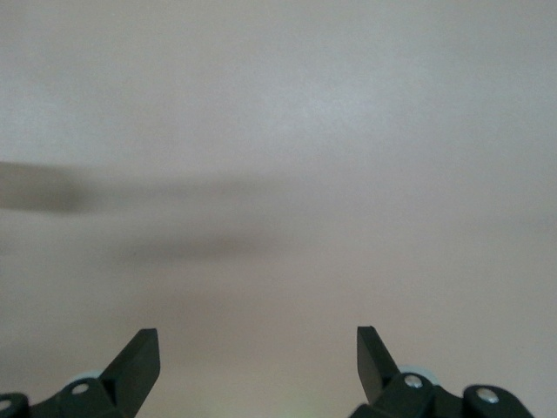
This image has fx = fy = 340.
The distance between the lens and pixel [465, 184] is 0.563 m.
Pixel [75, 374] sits 0.610 m from the camera.
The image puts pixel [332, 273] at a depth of 0.588 m.
